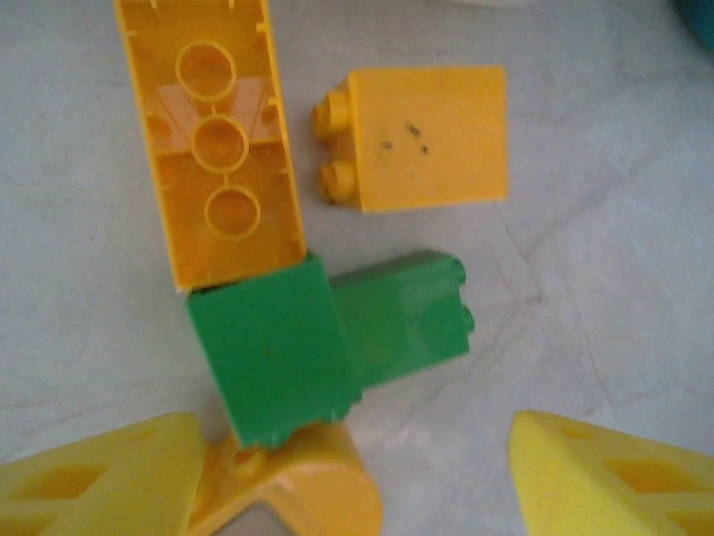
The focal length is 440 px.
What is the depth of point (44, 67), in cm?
10.6
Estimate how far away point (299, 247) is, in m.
0.107
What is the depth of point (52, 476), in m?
0.069
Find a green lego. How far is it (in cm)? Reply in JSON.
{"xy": [405, 317], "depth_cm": 12.5}
